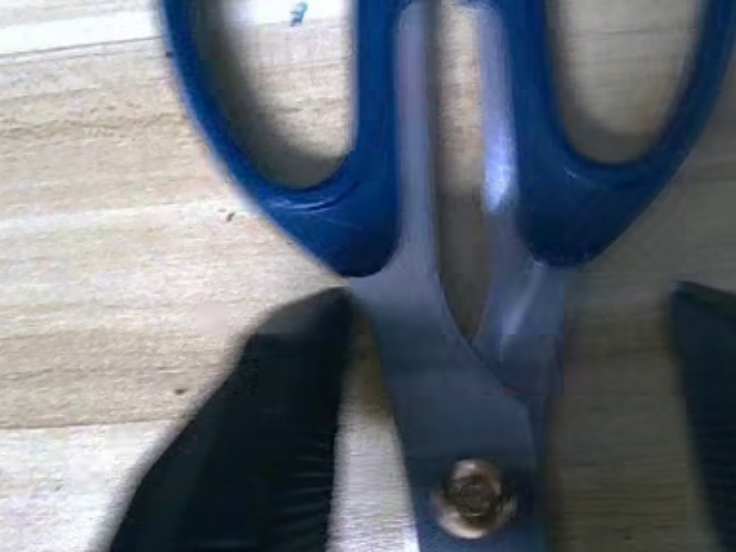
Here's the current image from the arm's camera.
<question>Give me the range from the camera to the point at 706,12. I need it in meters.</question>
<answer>Close to 0.099 meters.</answer>
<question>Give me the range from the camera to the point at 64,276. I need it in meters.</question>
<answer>Close to 0.117 meters.</answer>
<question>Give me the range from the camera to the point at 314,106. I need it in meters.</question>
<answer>Close to 0.112 meters.</answer>
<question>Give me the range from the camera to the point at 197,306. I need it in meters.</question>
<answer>Close to 0.113 meters.</answer>
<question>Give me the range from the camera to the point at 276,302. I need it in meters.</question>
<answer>Close to 0.111 meters.</answer>
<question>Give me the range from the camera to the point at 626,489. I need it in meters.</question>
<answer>Close to 0.104 meters.</answer>
